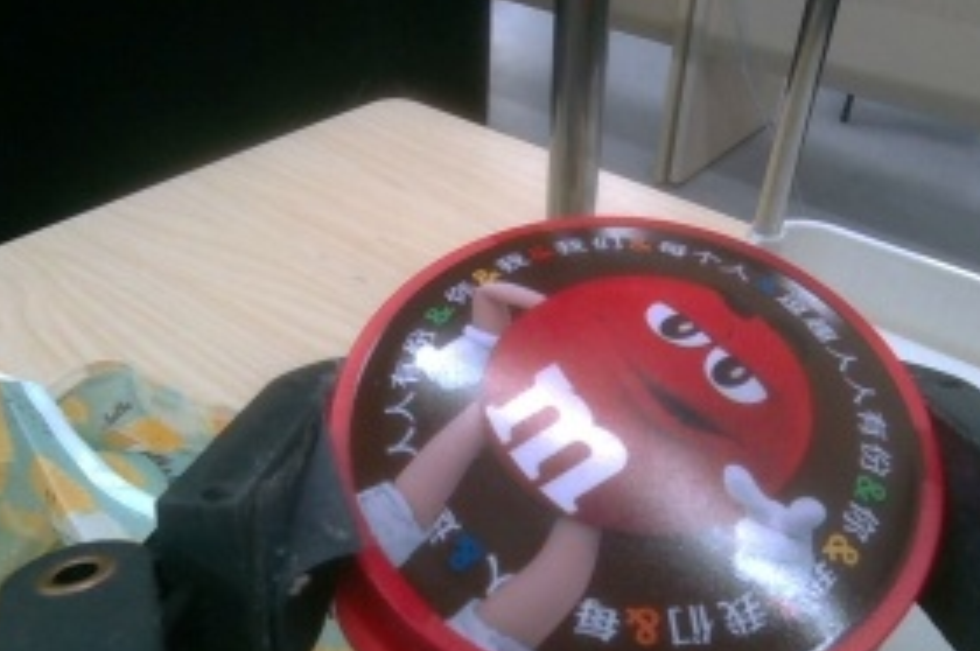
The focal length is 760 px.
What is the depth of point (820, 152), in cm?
207.8
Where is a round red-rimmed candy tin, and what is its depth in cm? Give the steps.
Location: (638, 460)
Opposite edges: (351, 493), (939, 493)
Size in the image = 939 − 351 = 588 px
True size ≈ 6.0 cm
Distance from the camera = focal length × true size / size in the image = 760 × 6.0 / 588 = 7.8 cm
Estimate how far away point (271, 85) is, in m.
1.221
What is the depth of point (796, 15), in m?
1.573
